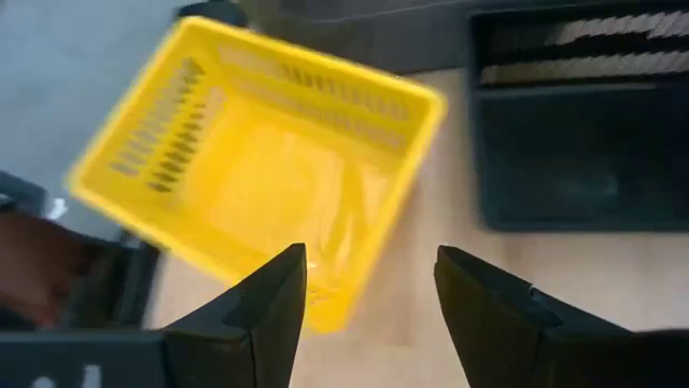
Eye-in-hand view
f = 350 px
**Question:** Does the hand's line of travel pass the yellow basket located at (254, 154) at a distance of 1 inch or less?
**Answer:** No

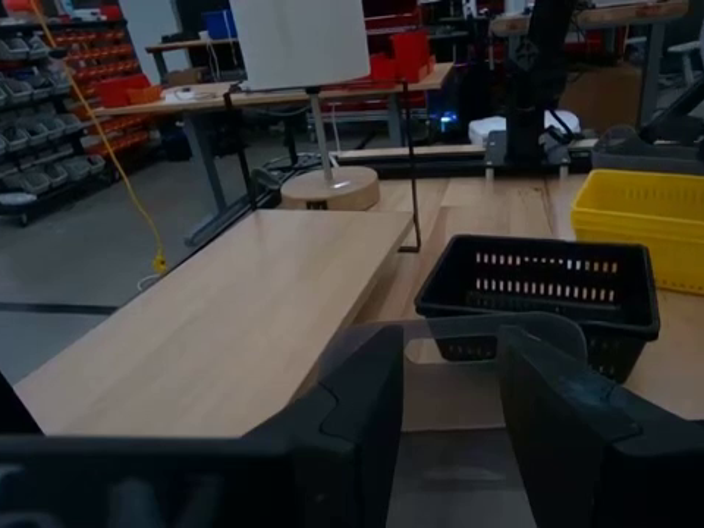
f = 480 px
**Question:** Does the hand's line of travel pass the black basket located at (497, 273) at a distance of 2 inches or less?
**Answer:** No

